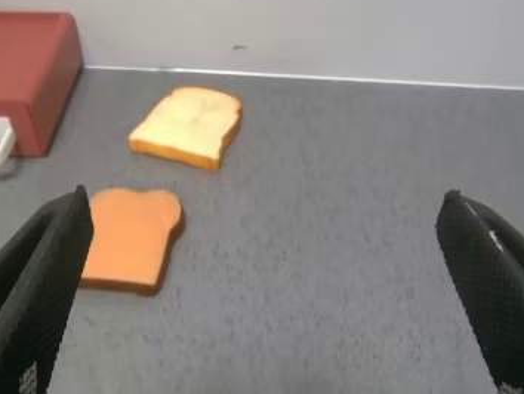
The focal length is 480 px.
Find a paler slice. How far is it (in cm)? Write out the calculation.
Pixel: (187, 125)
Endpoints: (149, 115), (233, 134)
Size in the image = √((233 - 149)² + (134 - 115)²) = 86 px
Physical size ≈ 9.4 cm
Distance = focal length · physical size / size in the image = 480 · 9.4 / 86 = 52.5 cm
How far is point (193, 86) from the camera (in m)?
0.570
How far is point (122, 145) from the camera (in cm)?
51.8
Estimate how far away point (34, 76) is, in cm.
49.6
